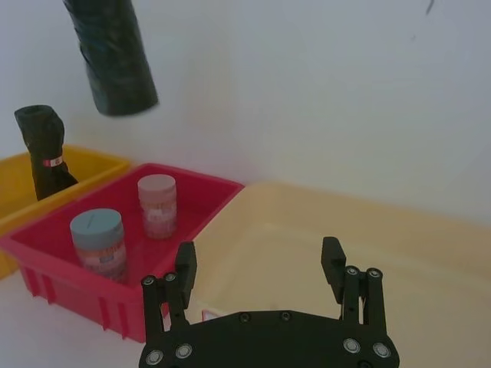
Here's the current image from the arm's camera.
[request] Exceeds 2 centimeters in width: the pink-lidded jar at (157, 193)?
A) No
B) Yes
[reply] B) Yes
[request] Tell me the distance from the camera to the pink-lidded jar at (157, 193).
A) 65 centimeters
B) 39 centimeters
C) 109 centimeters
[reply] B) 39 centimeters
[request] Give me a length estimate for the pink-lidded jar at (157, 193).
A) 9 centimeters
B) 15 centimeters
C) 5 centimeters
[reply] A) 9 centimeters
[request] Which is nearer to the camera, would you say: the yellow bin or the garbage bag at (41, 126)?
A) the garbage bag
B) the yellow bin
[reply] A) the garbage bag
